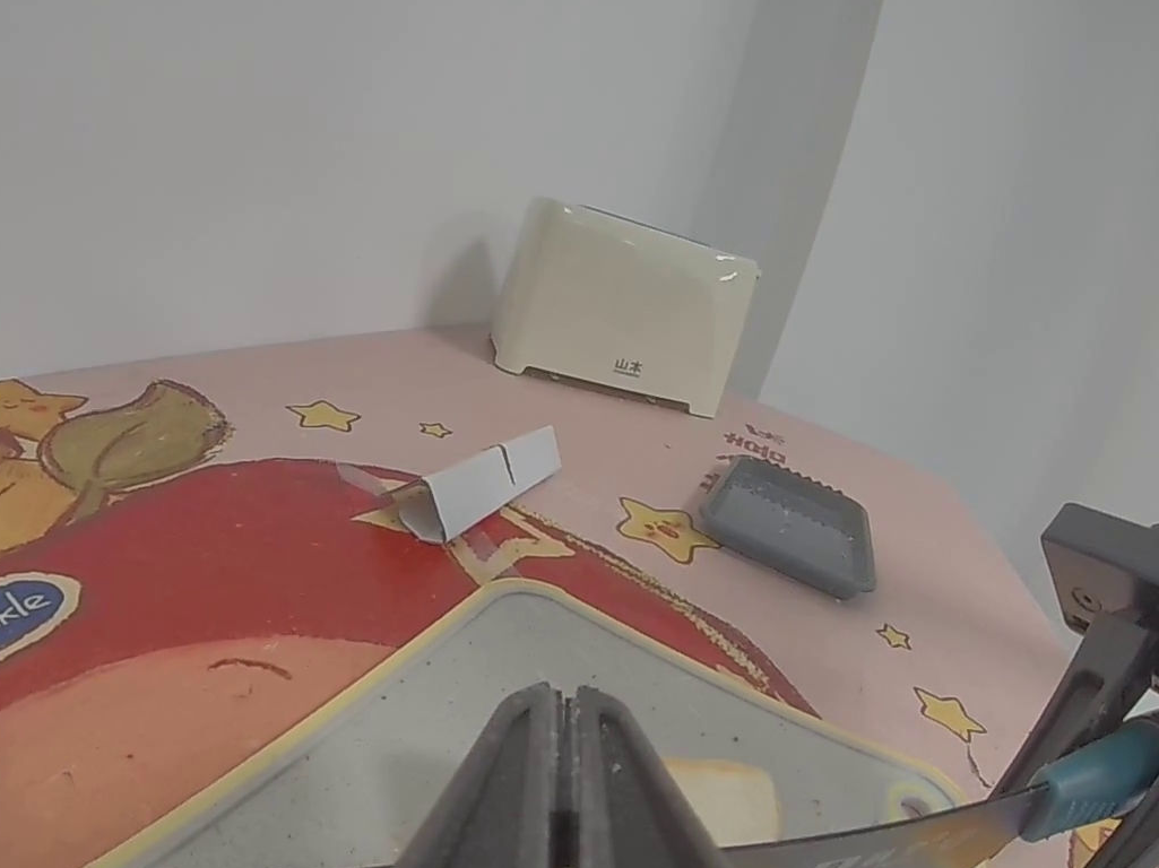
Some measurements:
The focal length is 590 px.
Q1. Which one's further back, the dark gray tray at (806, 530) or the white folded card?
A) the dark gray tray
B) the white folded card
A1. A) the dark gray tray

